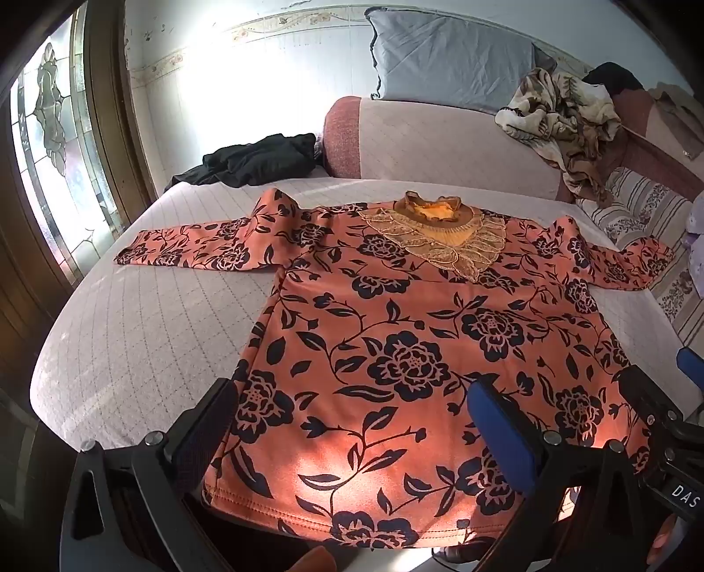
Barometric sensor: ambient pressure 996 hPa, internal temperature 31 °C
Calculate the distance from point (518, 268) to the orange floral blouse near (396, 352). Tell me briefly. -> Roughly 26.4 centimeters.
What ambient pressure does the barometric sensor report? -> 996 hPa
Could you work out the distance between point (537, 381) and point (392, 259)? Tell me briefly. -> Roughly 24.5 centimeters.
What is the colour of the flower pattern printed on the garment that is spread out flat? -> The flower pattern is black.
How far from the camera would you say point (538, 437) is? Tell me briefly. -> I'd say 6.3 centimeters.
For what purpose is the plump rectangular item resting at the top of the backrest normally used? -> Supporting the head
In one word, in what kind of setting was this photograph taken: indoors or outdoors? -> Indoors
